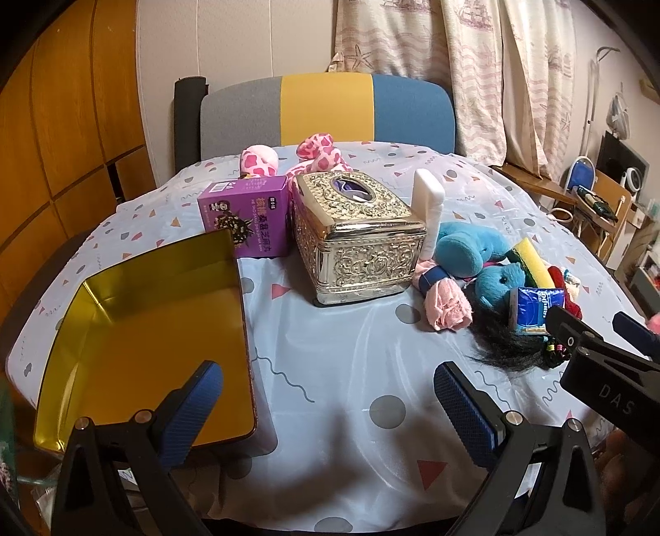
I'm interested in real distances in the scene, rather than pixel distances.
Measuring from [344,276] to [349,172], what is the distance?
0.173 metres

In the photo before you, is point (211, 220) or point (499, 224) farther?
point (499, 224)

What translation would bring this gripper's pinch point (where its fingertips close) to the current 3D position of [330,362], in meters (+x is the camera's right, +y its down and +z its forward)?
(0.002, 0.035, 0.102)

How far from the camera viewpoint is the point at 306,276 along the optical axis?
0.323 m

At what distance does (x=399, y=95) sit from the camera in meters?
0.800

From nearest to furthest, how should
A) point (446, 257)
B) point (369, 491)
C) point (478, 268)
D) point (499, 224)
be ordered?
point (369, 491), point (478, 268), point (446, 257), point (499, 224)

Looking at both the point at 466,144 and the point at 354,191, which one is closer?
the point at 354,191

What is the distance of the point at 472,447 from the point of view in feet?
0.214

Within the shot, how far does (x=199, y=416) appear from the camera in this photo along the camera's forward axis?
3.22 inches

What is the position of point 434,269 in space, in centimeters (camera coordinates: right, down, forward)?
(12.8, -2.2, 28.5)

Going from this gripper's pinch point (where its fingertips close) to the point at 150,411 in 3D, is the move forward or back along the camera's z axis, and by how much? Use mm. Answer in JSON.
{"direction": "back", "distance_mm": 66}

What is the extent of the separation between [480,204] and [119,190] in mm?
1522

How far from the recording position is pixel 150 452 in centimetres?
4.7

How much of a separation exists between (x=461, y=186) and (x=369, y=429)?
62.1cm

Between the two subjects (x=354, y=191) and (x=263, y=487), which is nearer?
(x=263, y=487)

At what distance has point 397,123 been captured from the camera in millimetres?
858

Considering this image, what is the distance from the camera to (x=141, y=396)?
0.192 m

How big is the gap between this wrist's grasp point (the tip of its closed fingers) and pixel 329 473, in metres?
0.109

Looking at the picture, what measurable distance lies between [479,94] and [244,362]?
4.440 feet

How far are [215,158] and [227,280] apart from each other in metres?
0.822

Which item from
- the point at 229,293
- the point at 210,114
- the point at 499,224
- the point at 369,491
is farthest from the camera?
the point at 210,114

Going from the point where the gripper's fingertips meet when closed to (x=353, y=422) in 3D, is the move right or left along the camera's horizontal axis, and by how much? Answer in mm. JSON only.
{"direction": "right", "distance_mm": 21}

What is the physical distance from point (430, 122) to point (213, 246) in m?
1.021

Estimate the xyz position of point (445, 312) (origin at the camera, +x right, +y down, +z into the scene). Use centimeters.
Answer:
(12.2, 2.5, 24.4)

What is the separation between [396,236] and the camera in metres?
0.241

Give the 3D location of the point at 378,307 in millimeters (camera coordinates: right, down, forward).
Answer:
(57, 22, 288)

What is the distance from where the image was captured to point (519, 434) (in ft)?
0.170
